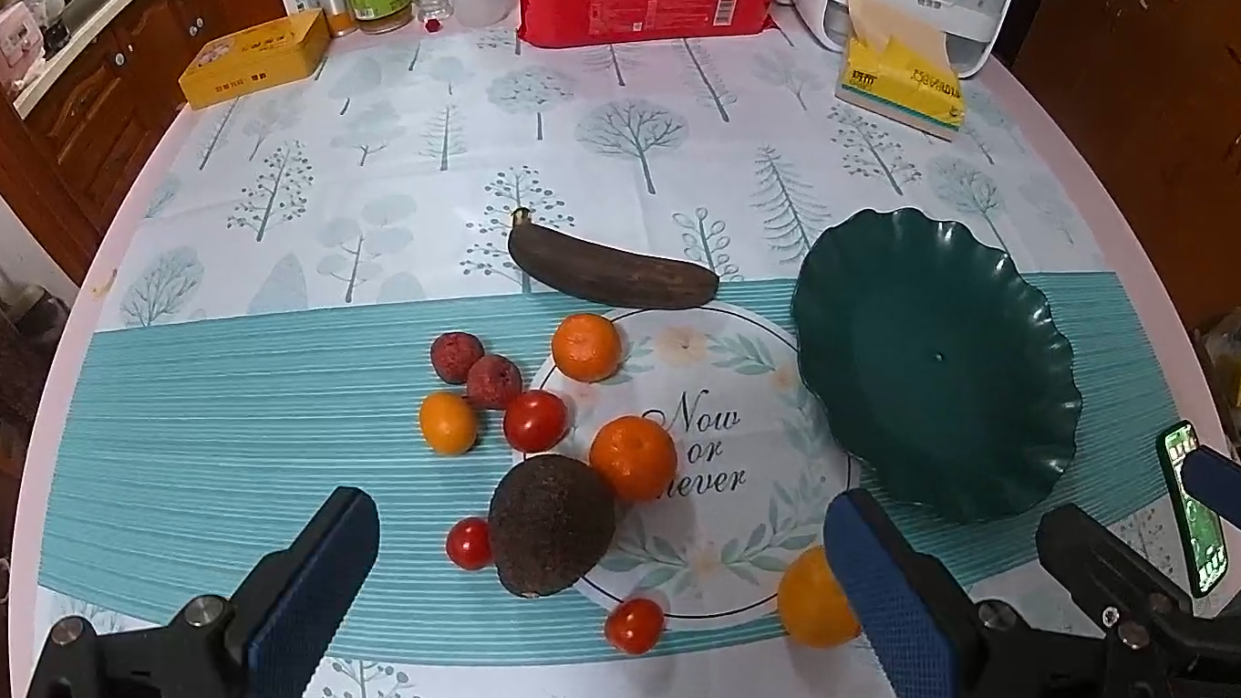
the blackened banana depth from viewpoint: 337 millimetres.
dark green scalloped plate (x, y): x=936, y=359
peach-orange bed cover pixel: No peach-orange bed cover in view.
